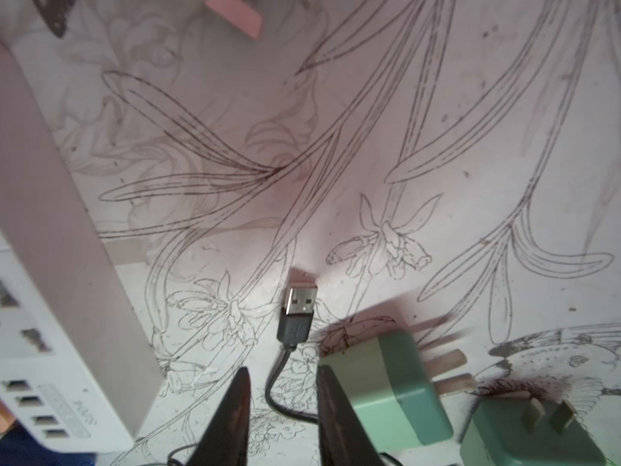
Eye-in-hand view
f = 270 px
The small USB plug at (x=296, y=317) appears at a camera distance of 114 mm.
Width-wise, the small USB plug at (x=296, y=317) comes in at 14 mm.
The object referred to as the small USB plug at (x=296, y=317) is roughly 27 mm long.
